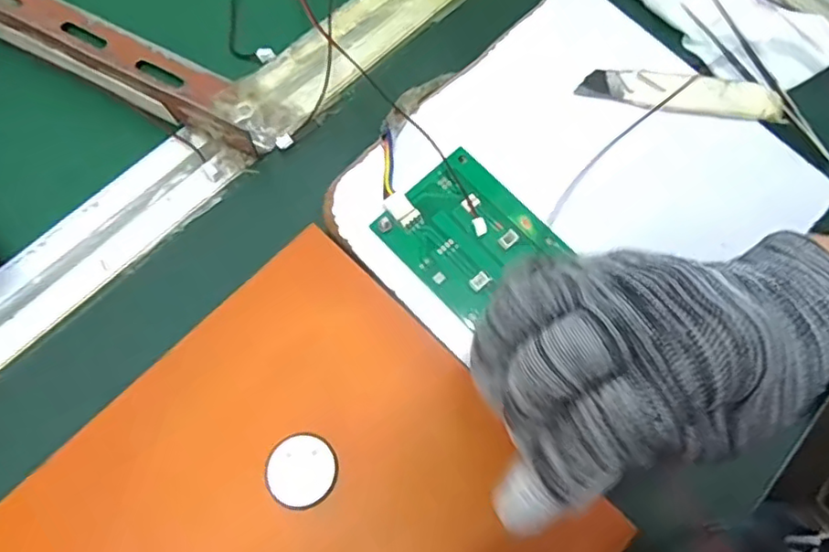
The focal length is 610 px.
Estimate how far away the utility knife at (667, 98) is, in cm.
33.6
